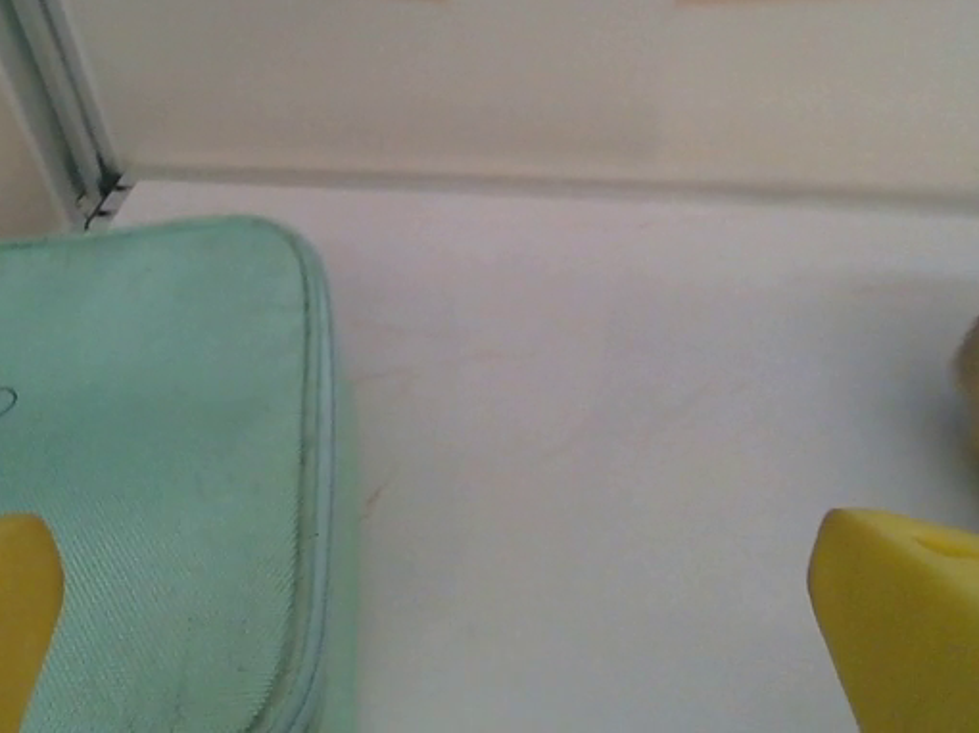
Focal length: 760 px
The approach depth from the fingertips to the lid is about 155 mm.
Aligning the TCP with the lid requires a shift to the left.
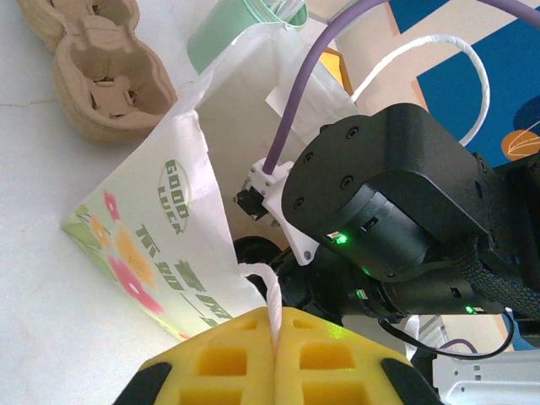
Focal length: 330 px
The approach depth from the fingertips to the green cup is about 418 mm.
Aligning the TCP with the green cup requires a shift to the left.
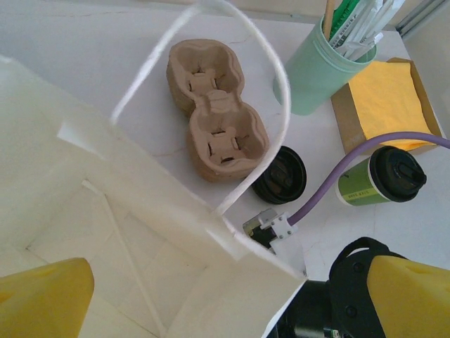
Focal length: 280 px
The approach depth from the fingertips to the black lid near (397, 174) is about 292 mm.
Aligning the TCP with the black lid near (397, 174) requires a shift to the right.
